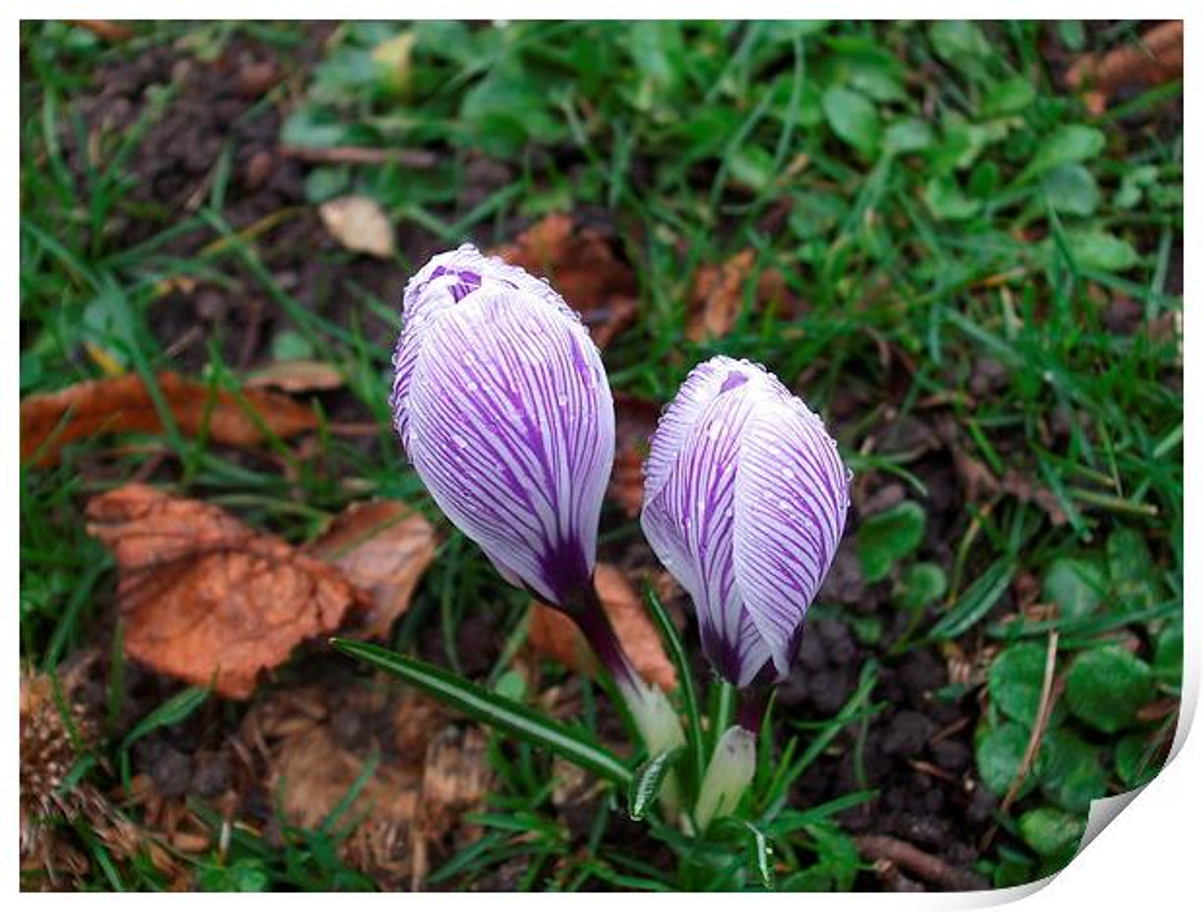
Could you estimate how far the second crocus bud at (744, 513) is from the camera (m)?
0.282
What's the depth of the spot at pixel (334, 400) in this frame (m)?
0.406
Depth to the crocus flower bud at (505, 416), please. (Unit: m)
0.284
